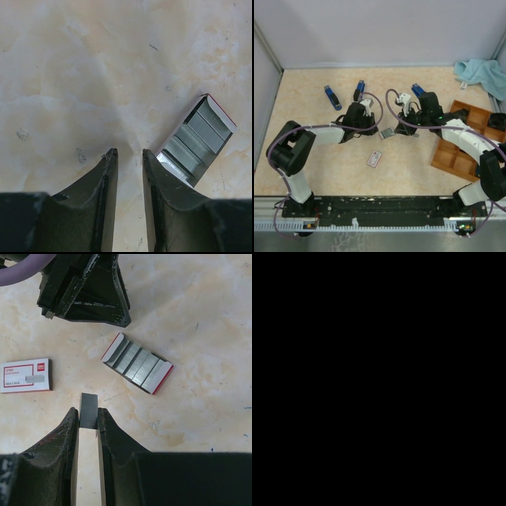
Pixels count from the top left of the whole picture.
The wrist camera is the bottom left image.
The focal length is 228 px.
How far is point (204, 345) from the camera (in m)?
0.245
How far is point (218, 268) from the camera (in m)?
0.249
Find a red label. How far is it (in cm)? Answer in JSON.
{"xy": [26, 376], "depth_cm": 28.1}
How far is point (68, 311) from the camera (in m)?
0.212
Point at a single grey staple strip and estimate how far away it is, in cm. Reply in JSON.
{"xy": [88, 405], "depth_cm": 16.1}
